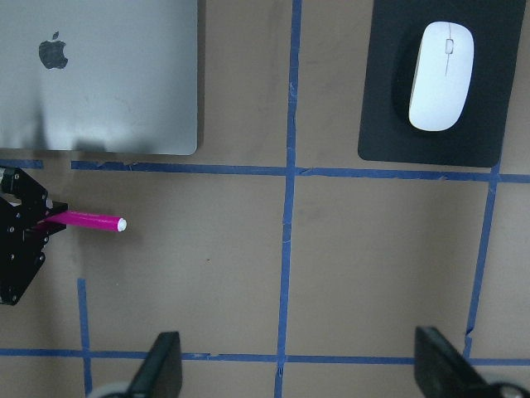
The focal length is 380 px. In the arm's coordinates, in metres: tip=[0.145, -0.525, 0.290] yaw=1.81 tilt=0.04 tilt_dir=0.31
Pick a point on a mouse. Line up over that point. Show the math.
Mouse: pixel (444, 64)
Spot straight below the gripper: (277, 214)
Gap right in the image ≈ 0.175 m
Gap up in the image ≈ 0.162 m
Image right, in the arm's axes = (cos(yaw), sin(yaw)) = (cos(1.81), sin(1.81)) = (-0.237, 0.972)
Image up, in the arm's axes = (-sin(yaw), cos(yaw)) = (-0.972, -0.237)
Move = gap right × image right + gap up × image up = 0.175 × (-0.237, 0.972) + 0.162 × (-0.972, -0.237) = (-0.199, 0.132) m
Target = tip + move = (0.145, -0.525) + (-0.199, 0.132) = (-0.054, -0.393) m
Length of the move = √((-0.199)² + 0.132²) = 0.239 m
Lined up before moving (within 0.02 m)? 0.239 ≥ 0.02, so no
